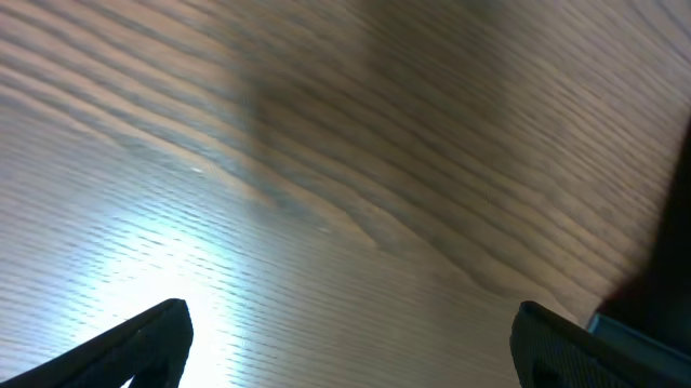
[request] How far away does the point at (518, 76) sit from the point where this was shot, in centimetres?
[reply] Roughly 20.5 cm.
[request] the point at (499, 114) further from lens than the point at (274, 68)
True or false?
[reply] True.
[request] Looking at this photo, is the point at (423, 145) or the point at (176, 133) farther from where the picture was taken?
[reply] The point at (423, 145).
